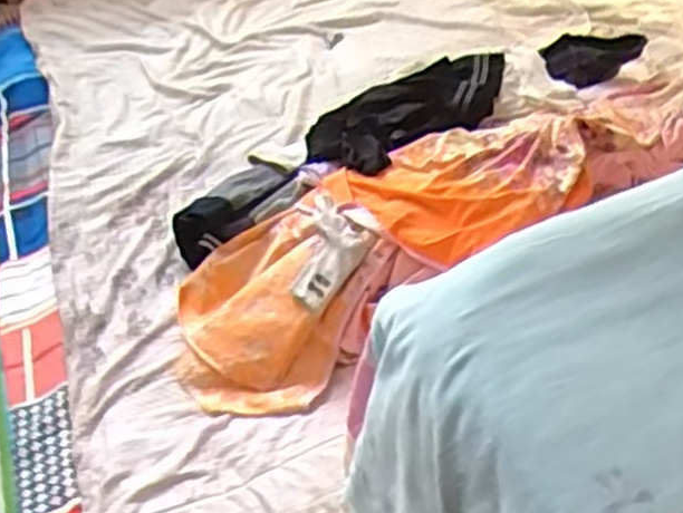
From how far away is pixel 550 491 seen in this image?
1.731 feet

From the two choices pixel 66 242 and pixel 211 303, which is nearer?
pixel 211 303

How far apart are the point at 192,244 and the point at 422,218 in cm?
42.7

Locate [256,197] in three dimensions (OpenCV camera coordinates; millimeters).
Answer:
(-142, -100, 1391)

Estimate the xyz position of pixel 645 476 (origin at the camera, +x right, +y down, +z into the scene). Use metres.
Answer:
(0.196, 0.143, 0.511)

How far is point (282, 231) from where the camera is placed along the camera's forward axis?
1325mm

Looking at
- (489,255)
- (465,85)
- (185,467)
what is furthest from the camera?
(465,85)

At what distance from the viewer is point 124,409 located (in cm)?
123.9

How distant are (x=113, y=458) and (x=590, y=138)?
0.84 meters

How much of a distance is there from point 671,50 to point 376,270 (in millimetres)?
933

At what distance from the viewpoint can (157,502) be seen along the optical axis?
3.589 feet

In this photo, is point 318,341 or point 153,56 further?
point 153,56

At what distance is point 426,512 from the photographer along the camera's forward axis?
26.16 inches

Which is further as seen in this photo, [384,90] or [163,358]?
[384,90]

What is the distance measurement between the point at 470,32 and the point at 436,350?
4.637 feet

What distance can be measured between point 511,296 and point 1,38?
79.07 inches

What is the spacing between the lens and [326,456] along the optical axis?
42.52 inches

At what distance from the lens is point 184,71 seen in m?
2.06

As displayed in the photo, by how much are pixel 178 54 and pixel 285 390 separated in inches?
47.50

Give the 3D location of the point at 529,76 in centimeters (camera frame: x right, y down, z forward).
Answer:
(35.7, -34.3, 150.0)

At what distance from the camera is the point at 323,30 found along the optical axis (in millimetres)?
2021

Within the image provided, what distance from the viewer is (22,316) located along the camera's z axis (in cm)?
148.7

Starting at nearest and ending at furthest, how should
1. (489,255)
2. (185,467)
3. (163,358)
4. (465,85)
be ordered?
(489,255) < (185,467) < (163,358) < (465,85)
